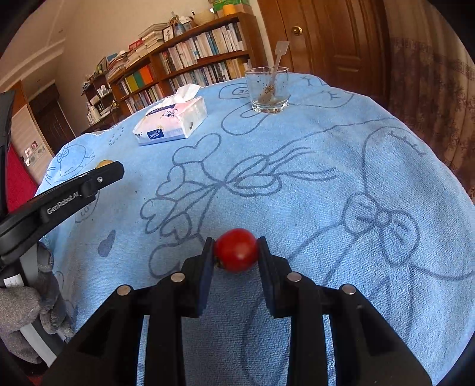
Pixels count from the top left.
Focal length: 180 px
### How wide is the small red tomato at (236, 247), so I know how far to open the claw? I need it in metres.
approx. 0.026m

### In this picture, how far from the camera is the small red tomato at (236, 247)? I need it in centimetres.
approx. 10.5cm

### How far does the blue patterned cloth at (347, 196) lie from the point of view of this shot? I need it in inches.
approx. 5.5in

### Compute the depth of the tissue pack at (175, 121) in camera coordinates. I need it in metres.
approx. 0.263m

